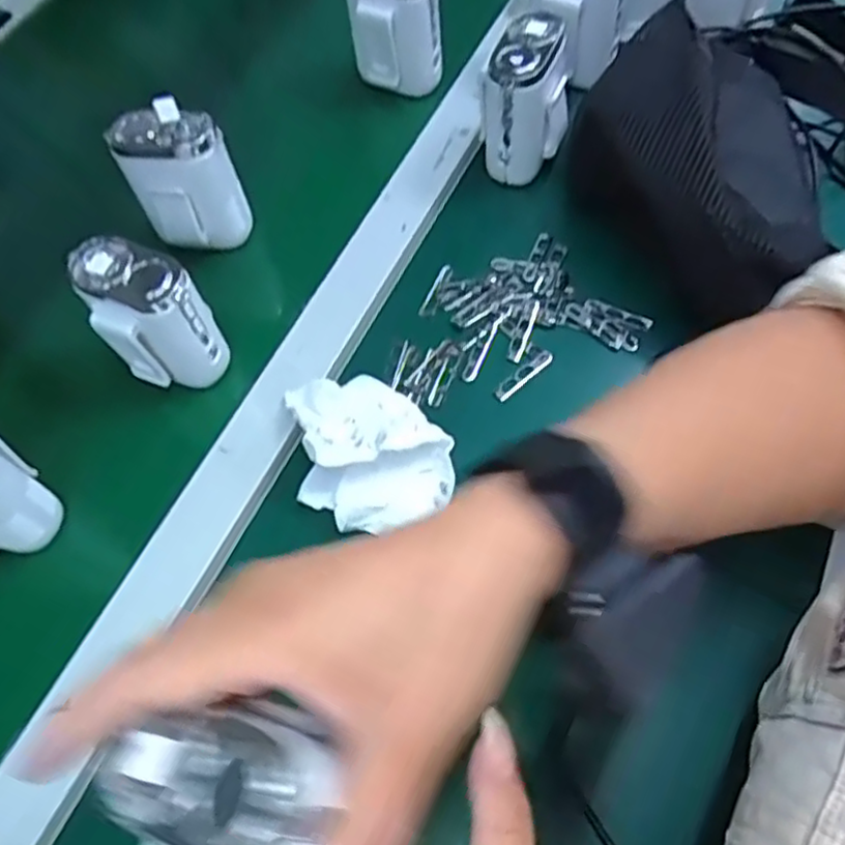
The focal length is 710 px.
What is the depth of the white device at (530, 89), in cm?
47.4
